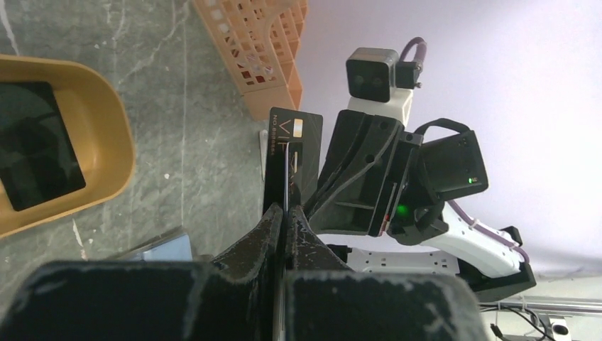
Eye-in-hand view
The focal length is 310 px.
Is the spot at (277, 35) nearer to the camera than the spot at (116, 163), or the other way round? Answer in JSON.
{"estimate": "spot at (116, 163)"}

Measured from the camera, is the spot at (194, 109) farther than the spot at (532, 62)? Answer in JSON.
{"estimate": false}

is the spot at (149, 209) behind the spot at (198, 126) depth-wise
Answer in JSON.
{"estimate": false}

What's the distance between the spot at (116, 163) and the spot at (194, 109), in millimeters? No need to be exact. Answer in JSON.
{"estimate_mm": 176}

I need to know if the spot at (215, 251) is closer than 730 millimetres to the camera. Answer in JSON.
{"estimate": true}

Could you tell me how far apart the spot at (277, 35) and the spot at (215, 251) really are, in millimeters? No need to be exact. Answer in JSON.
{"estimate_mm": 379}

